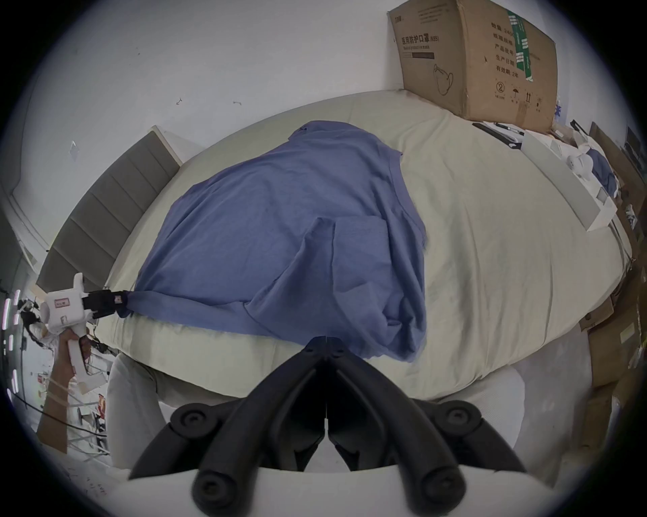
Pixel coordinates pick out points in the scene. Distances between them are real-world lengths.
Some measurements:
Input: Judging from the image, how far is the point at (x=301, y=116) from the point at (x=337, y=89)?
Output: 366 mm
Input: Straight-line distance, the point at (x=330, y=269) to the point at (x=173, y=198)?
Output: 739 mm
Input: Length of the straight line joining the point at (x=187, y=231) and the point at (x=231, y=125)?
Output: 943 mm
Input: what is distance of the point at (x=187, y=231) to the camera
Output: 359 mm
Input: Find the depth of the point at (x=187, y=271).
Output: 284 mm
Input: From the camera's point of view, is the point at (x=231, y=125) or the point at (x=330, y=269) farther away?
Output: the point at (x=231, y=125)
